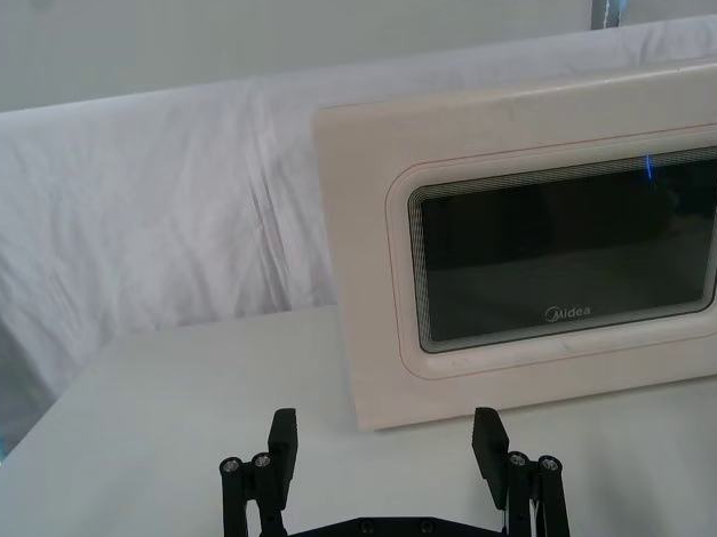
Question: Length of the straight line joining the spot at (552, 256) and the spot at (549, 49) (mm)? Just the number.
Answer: 413

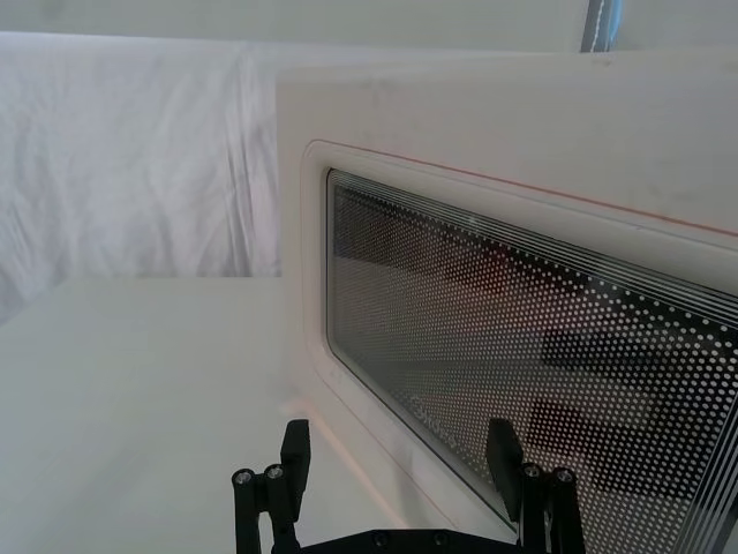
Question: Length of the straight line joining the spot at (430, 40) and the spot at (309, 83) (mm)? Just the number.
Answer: 666

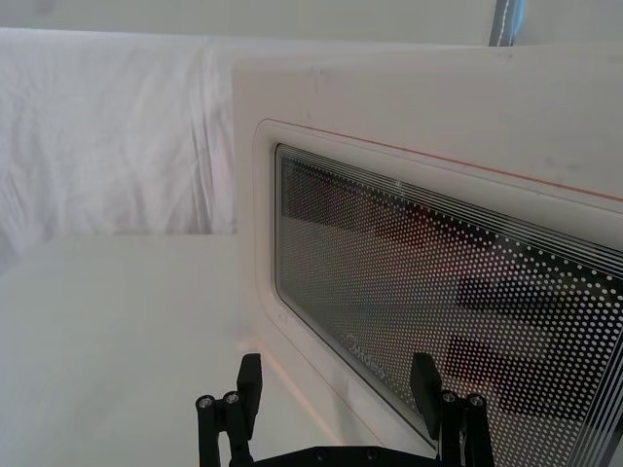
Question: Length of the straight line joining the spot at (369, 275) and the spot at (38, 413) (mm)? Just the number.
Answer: 287

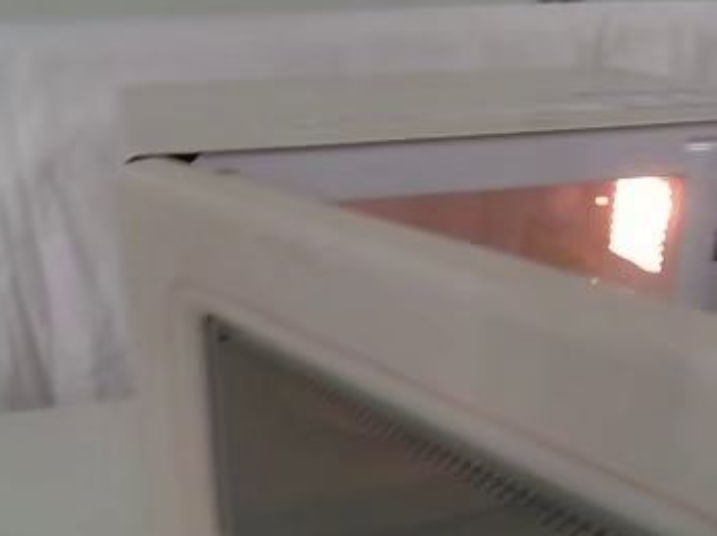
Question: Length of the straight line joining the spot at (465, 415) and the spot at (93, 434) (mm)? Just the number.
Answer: 471

